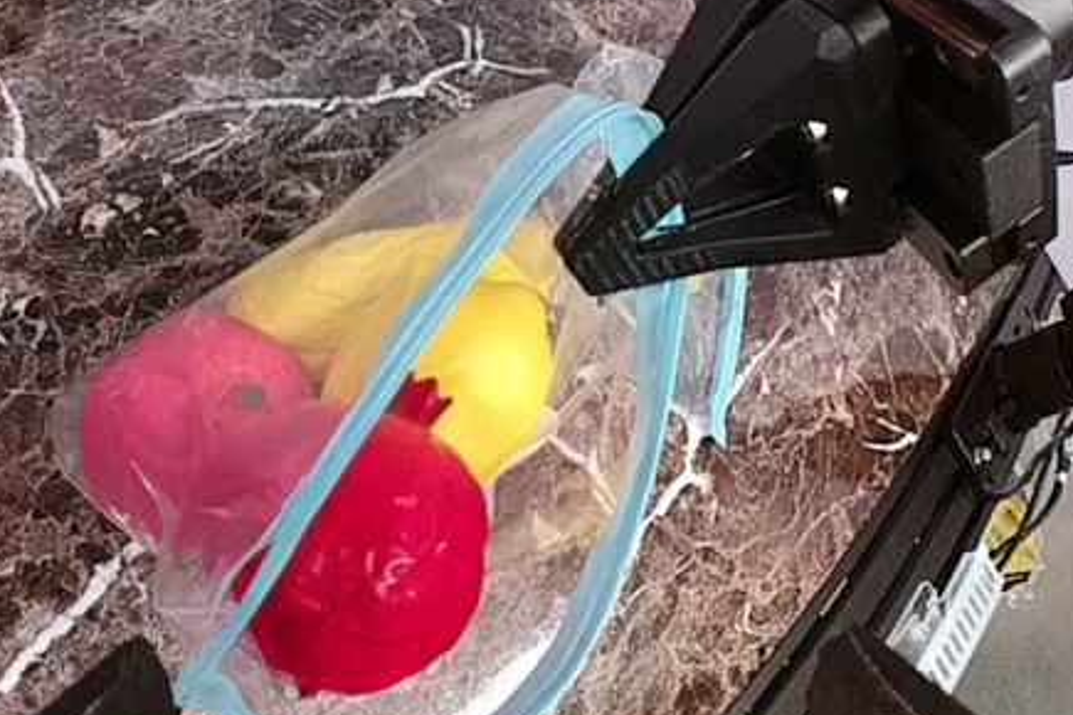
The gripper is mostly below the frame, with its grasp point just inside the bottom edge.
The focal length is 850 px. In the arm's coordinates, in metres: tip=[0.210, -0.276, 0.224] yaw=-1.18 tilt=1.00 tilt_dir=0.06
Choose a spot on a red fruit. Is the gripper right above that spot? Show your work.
Red fruit: pixel (183, 390)
Where the gripper would land: (285, 673)
Error right in the picture ~ -0.027 m
Error up in the picture ~ 0.073 m
Picture right, in the arm's axes = (cos(yaw), sin(yaw)) = (cos(-1.18), sin(-1.18)) = (0.381, -0.925)
Picture up, in the arm's axes = (-sin(yaw), cos(yaw)) = (0.925, 0.381)
Move = error right * picture right + error up * picture up = -0.027 * (0.381, -0.925) + 0.073 * (0.925, 0.381) = (0.057, 0.053) m
New position = tip + move = (0.210, -0.276) + (0.057, 0.053) = (0.267, -0.223) m
Distance to move = sqrt(0.057**2 + 0.053**2) = 0.078 m
Lined up (within 0.02 m)? 0.078 >= 0.02, so no
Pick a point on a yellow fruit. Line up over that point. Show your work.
Yellow fruit: pixel (489, 353)
Where the gripper would land: (285, 673)
Error right in the picture ~ 0.053 m
Error up in the picture ~ 0.090 m
Picture right, in the arm's axes = (cos(yaw), sin(yaw)) = (cos(-1.18), sin(-1.18)) = (0.381, -0.925)
Picture up, in the arm's axes = (-sin(yaw), cos(yaw)) = (0.925, 0.381)
Move = error right * picture right + error up * picture up = 0.053 * (0.381, -0.925) + 0.090 * (0.925, 0.381) = (0.103, -0.015) m
New position = tip + move = (0.210, -0.276) + (0.103, -0.015) = (0.313, -0.291) m
Distance to move = sqrt(0.103**2 + (-0.015)**2) = 0.104 m
Lined up already (within 0.02 m)? 0.104 >= 0.02, so no
